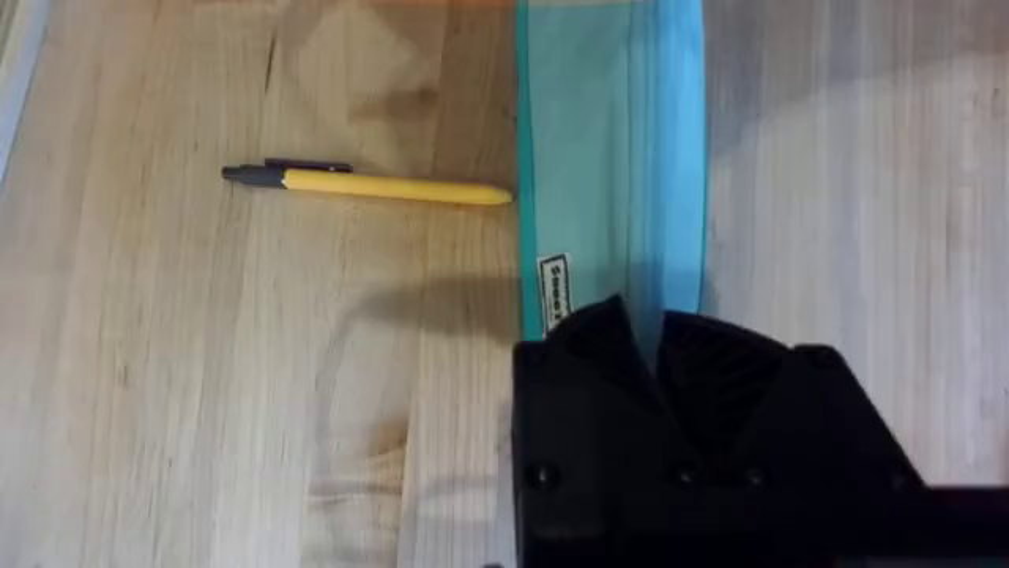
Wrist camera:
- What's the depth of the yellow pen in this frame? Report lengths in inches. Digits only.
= 11.3
